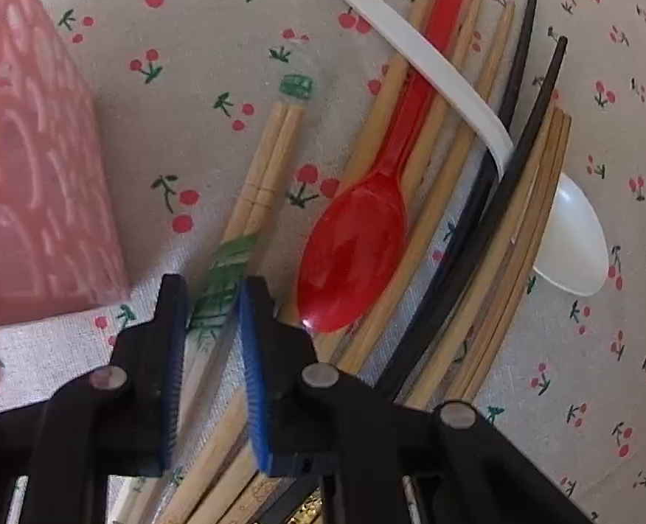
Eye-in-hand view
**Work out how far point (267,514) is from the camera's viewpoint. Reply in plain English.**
Point (267,514) is at a depth of 121 millimeters.

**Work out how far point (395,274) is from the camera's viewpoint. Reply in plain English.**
Point (395,274) is at a depth of 135 millimeters.

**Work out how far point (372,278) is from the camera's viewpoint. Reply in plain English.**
Point (372,278) is at a depth of 129 millimeters.

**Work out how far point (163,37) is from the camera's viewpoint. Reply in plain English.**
Point (163,37) is at a depth of 127 millimeters.

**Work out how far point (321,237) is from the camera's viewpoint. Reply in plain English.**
Point (321,237) is at a depth of 130 millimeters.

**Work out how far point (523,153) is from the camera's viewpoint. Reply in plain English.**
Point (523,153) is at a depth of 141 millimeters.

